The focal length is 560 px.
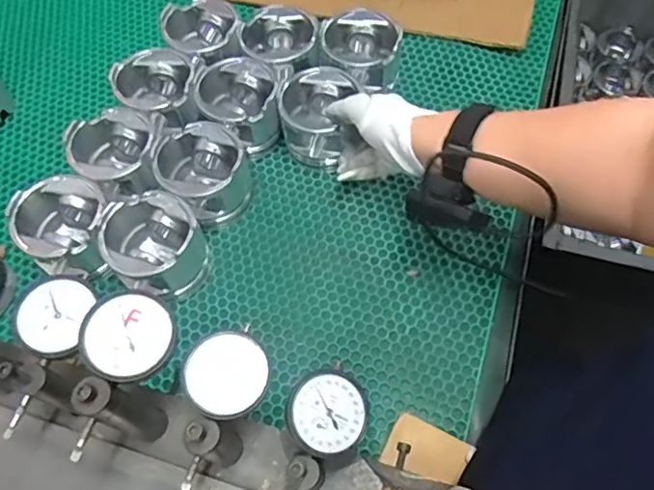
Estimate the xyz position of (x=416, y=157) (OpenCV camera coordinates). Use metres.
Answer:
(0.083, -0.082, 0.528)

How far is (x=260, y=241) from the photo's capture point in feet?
2.090

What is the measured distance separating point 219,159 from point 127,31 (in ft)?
1.049

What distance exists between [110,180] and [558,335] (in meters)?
0.483

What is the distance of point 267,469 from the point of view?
0.401m

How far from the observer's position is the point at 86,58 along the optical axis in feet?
2.598

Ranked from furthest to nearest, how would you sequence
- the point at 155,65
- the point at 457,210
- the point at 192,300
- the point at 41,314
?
the point at 155,65 > the point at 192,300 > the point at 457,210 > the point at 41,314

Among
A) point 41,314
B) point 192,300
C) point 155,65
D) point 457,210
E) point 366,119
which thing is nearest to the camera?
point 41,314

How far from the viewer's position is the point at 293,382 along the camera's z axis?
556 millimetres

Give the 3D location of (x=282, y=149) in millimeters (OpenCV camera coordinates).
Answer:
(-55, -119, 698)

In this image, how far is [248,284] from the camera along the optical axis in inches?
24.02

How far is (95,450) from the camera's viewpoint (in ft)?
1.317

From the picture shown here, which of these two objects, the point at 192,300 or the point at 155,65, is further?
the point at 155,65

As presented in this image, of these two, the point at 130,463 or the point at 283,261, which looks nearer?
the point at 130,463

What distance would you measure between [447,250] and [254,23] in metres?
0.381

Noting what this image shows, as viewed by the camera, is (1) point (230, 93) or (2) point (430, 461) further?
(1) point (230, 93)

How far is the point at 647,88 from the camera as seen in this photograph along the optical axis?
4.556ft

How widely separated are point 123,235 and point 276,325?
0.183 m

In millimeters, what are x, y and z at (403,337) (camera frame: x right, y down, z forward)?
(78, 94, 576)

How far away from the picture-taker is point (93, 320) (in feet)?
1.125

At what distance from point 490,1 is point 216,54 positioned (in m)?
0.467

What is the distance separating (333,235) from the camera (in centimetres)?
63.6

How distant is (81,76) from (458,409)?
0.649m
